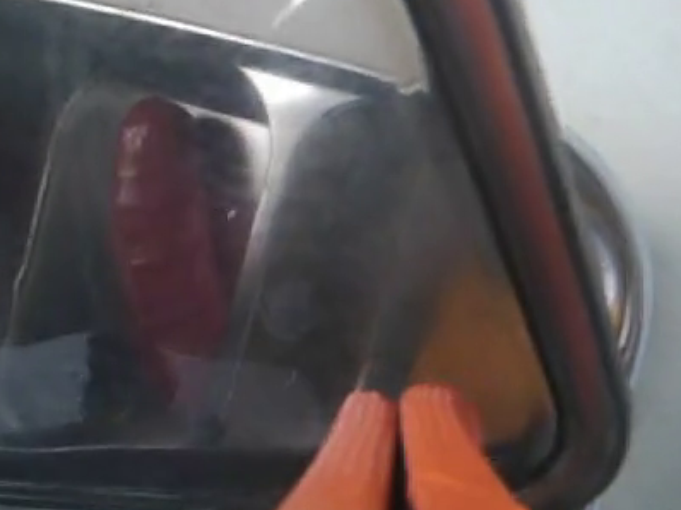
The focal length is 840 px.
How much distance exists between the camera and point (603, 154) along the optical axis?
207mm

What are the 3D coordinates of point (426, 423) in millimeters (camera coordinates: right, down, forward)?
(11, 21, 103)

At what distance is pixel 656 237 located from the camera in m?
0.201

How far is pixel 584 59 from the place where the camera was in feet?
0.684

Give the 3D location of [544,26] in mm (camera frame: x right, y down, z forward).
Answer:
(53, -58, 213)

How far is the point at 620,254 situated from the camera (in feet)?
0.669

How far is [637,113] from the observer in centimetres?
20.2

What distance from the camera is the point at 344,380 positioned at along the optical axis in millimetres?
217

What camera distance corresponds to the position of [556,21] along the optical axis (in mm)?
212

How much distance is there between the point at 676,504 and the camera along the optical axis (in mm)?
200

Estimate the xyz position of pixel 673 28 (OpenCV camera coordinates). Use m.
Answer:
(0.080, -0.055, 0.198)

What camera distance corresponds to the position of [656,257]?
201mm
